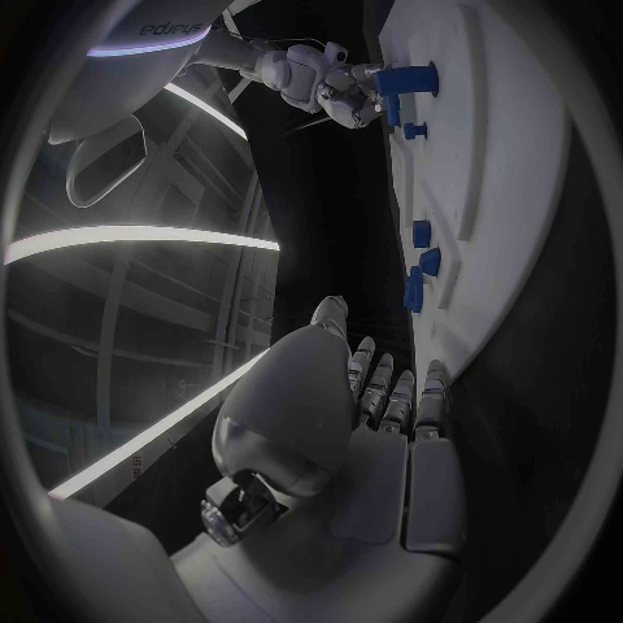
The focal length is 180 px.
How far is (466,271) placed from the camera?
0.09m

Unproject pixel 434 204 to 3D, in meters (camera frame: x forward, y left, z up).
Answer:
(0.126, -0.108, 0.078)

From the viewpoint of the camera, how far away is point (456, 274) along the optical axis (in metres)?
0.10

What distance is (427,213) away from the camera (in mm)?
138

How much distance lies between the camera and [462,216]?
0.243 ft

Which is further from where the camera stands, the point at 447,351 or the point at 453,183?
the point at 447,351

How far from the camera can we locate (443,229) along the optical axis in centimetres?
11.1

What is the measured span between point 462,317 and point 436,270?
0.04 meters

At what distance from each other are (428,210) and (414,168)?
99mm

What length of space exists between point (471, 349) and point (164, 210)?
302.2 centimetres

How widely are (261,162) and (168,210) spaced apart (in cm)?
167.7

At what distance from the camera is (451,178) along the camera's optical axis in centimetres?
8.0

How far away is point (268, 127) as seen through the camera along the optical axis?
3.703 feet

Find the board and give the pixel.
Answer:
(506, 156)

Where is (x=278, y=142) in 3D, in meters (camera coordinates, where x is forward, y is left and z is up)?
(1.183, 0.296, 1.123)

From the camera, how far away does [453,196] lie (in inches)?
3.22
